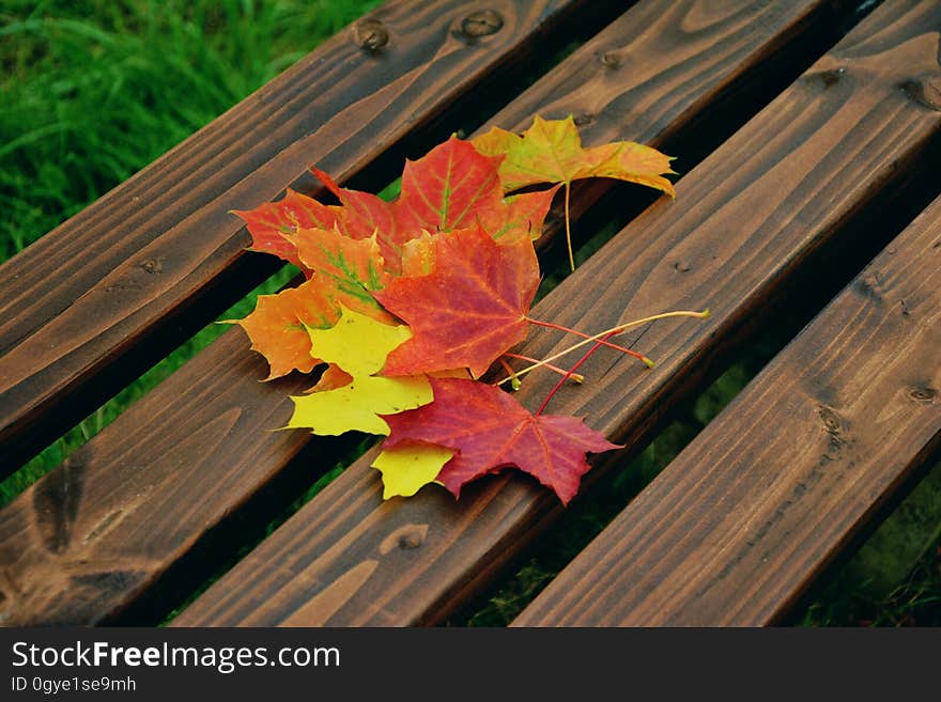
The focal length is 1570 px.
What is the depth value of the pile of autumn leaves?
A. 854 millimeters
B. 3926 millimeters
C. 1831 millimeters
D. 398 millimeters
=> A
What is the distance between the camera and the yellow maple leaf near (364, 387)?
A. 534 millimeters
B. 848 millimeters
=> B
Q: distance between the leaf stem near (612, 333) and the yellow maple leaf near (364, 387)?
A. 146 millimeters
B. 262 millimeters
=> A
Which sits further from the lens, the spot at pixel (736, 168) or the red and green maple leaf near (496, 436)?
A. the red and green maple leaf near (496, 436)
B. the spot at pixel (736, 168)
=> B
